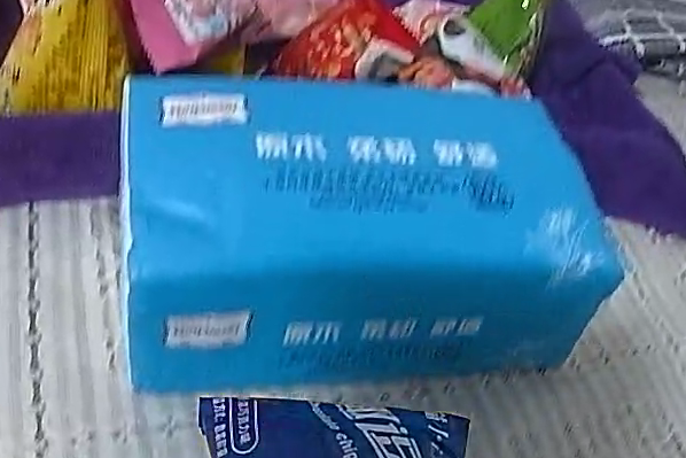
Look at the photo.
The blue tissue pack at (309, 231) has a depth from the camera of 18.7cm.
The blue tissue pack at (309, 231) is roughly 9.7cm across.
